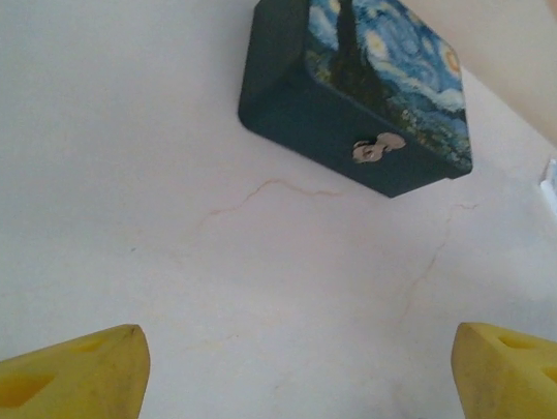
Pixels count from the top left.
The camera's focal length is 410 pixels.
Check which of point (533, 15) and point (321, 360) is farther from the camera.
point (533, 15)
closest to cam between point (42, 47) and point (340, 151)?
point (42, 47)
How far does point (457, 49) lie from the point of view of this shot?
about 21.4 inches
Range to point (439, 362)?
about 13.3 inches
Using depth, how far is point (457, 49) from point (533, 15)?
about 3.8 inches
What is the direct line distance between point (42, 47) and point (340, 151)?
about 7.5 inches
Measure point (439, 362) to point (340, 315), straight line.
about 4.6 inches
